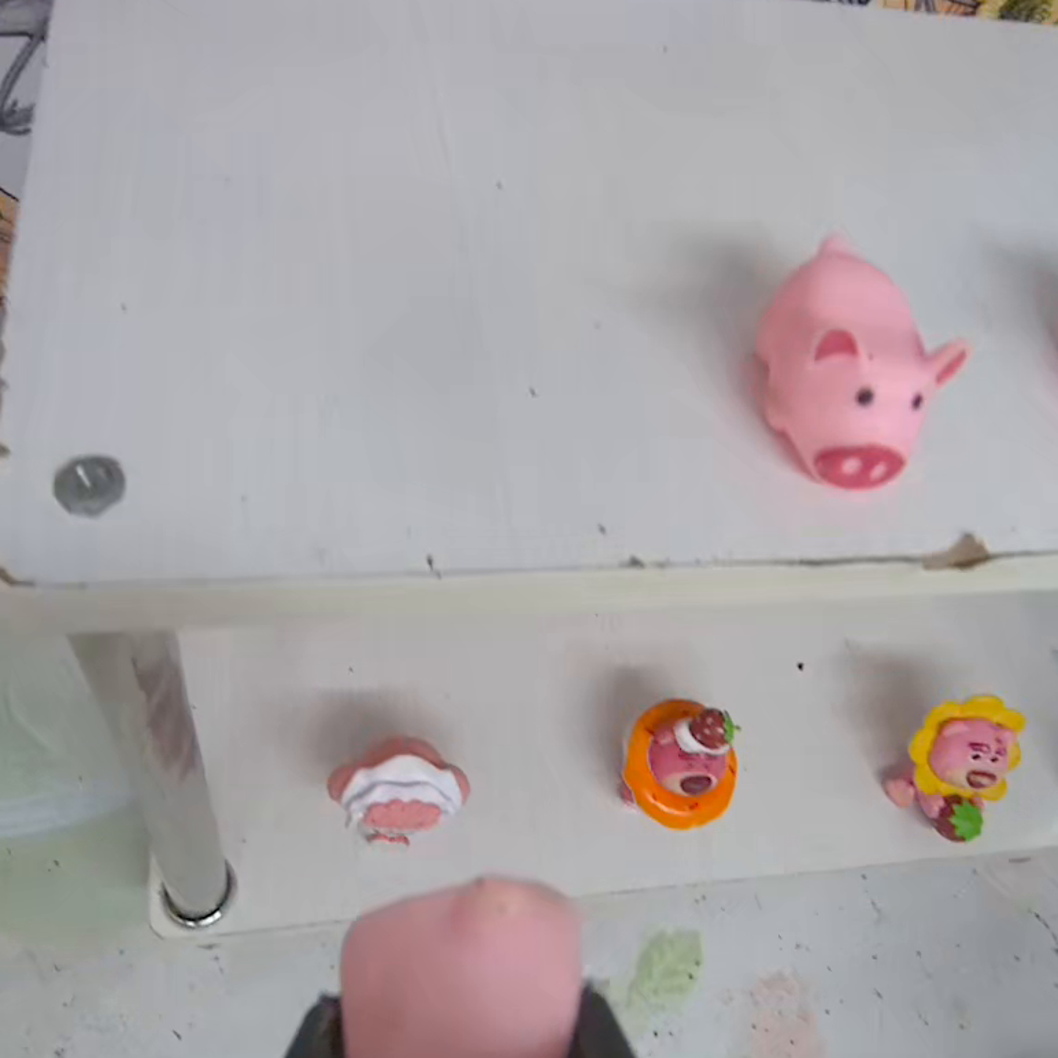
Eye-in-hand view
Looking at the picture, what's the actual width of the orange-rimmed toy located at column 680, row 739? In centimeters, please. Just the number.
4.9
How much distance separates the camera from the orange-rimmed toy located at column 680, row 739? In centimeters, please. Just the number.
40.9
